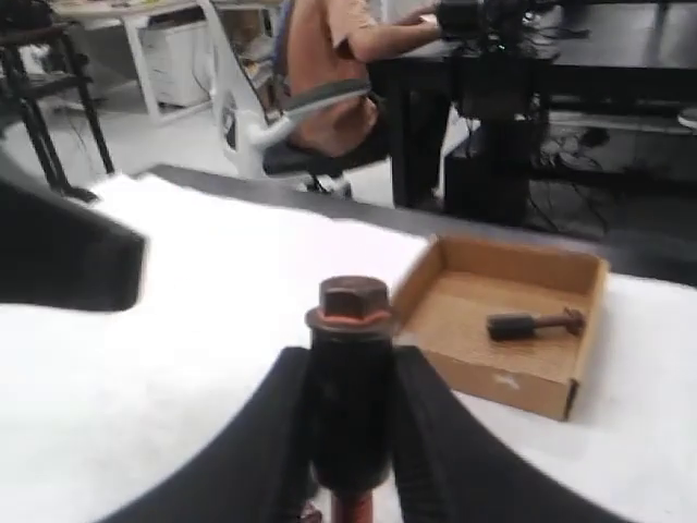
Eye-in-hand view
The cardboard box at (523, 375) and the copper-coloured bolt at (352, 300): which one is nearer to the camera?
a. the cardboard box
b. the copper-coloured bolt
b
The black sleeve at (350, 414) and point (398, 116): which one is nearer to the camera?
a. the black sleeve at (350, 414)
b. point (398, 116)
a
Point (597, 414) and point (663, 298): which one is nearer to the camera?
a. point (597, 414)
b. point (663, 298)
a
Point (19, 142) and point (410, 220): which one is nearer to the camera?
a. point (19, 142)
b. point (410, 220)
b
Point (132, 148) and point (247, 299): which one is nearer to the camera?
a. point (247, 299)
b. point (132, 148)
a
Tell me how far it is between the cardboard box at (523, 375) and the black sleeve at (350, 414).
a. 47 cm
b. 29 cm
b
